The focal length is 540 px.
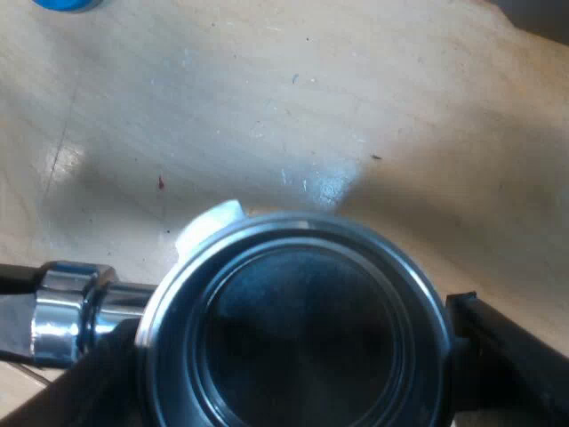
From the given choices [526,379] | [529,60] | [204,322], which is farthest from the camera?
[529,60]

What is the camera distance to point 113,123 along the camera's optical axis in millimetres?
261

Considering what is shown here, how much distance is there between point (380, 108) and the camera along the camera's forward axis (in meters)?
0.232

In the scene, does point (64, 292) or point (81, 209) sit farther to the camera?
point (81, 209)

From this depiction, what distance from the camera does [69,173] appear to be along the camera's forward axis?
26.9cm

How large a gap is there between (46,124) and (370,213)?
0.537ft

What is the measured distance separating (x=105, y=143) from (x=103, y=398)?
0.664ft

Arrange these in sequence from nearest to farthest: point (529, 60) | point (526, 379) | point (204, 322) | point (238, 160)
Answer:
1. point (526, 379)
2. point (204, 322)
3. point (529, 60)
4. point (238, 160)

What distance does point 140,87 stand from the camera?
25.6 cm

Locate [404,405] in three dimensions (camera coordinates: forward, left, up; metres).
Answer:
(0.111, -0.023, -0.037)

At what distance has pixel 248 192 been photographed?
24.9 cm

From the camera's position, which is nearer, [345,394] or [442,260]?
[345,394]

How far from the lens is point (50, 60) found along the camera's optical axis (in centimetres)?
26.4

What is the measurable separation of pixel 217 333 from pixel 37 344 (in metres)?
0.041

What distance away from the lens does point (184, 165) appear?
255 mm

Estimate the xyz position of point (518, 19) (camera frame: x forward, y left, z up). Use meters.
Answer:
(0.206, -0.085, 0.077)

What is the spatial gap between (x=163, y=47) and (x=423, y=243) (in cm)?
14.7

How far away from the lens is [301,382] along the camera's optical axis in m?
0.118

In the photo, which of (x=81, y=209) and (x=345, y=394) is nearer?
(x=345, y=394)

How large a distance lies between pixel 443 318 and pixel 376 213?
0.138 meters

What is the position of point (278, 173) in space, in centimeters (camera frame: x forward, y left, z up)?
(24.5, 0.6, 2.2)

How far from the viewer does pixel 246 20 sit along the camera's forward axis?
241mm

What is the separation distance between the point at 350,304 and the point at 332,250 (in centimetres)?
1.3
